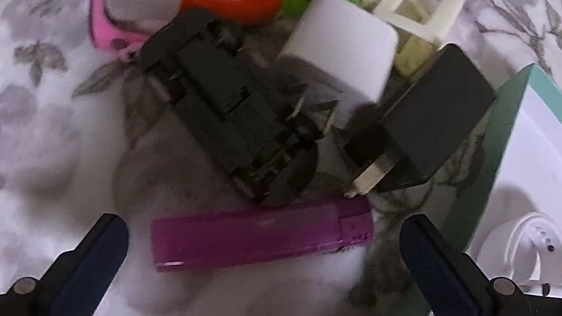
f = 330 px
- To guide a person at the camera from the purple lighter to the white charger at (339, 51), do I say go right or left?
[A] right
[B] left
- A
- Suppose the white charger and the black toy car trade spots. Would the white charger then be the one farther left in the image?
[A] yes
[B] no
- A
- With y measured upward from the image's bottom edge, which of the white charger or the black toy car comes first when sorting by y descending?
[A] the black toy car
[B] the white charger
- B
